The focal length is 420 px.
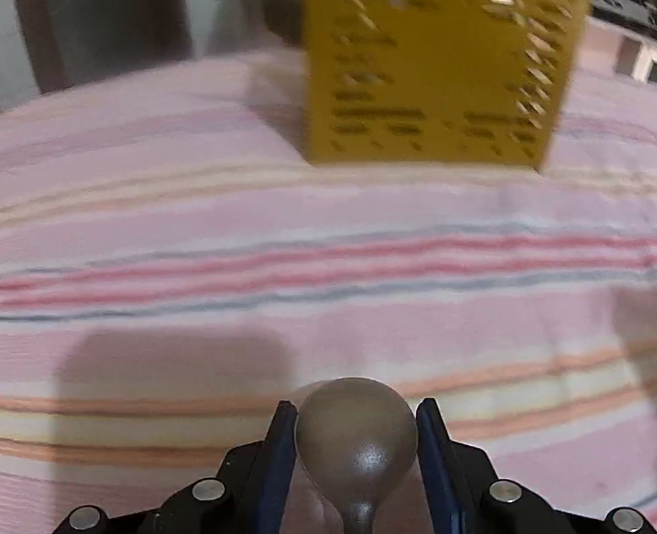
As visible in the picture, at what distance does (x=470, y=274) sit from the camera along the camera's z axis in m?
0.176

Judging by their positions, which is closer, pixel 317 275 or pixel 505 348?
pixel 505 348

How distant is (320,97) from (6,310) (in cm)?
19.5

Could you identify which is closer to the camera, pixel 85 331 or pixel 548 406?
pixel 548 406

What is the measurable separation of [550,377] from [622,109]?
336mm

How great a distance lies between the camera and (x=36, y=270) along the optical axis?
0.594 ft

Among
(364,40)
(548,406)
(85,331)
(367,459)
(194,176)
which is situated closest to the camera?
(367,459)

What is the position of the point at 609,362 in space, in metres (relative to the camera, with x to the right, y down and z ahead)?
(0.118, 0.038, 0.144)

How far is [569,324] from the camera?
0.516 ft

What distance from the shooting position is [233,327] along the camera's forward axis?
160 millimetres

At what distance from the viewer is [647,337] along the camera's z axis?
152mm

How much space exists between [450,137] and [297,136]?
0.094 metres

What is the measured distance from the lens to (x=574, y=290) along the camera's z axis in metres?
0.170

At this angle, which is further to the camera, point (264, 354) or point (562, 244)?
point (562, 244)

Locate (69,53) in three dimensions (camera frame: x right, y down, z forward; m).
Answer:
(-1.004, -0.847, 1.235)

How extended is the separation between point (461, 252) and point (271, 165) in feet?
0.383

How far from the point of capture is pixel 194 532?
0.193ft

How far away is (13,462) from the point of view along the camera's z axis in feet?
0.379

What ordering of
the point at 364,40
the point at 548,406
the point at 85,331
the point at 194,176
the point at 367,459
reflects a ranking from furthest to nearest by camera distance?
the point at 194,176 > the point at 364,40 > the point at 85,331 > the point at 548,406 > the point at 367,459

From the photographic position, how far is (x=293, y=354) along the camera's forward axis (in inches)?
5.96

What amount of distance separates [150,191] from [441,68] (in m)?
0.170

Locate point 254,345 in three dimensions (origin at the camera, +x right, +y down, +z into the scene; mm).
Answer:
(-28, 29, 154)

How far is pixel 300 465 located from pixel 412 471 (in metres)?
0.036
